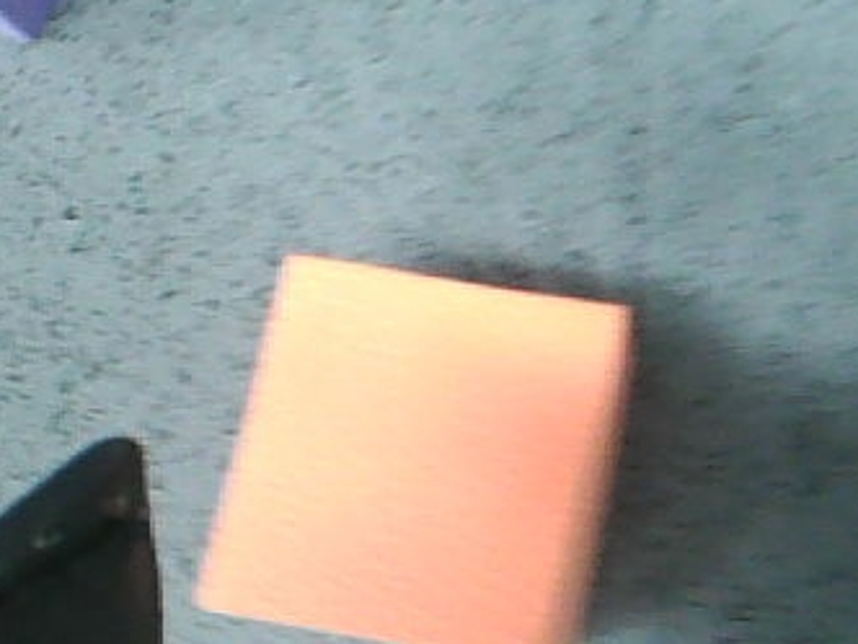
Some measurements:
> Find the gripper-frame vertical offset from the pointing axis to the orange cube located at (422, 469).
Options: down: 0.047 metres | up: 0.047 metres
down: 0.047 metres
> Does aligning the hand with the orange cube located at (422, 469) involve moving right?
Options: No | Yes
No
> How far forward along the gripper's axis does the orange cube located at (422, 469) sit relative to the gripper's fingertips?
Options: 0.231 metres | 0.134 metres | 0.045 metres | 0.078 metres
0.078 metres
